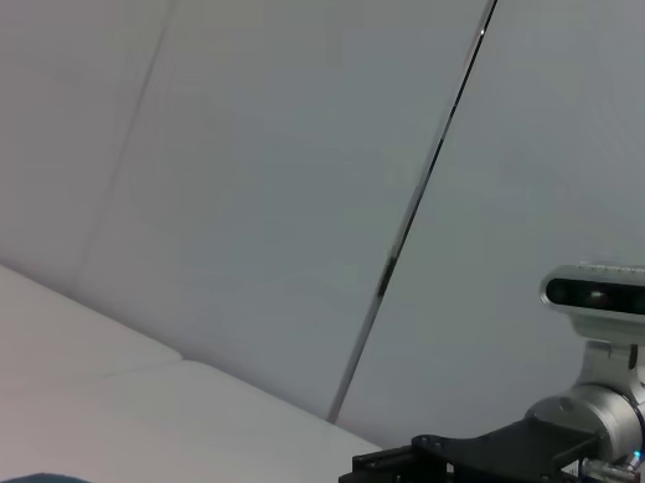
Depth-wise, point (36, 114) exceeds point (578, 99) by 22.9 cm.
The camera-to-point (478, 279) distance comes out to 82.6 cm.
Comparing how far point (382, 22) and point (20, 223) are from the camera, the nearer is point (382, 22).
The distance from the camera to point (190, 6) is 95.0 cm.
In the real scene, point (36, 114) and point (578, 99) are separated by 68.8 cm, point to point.
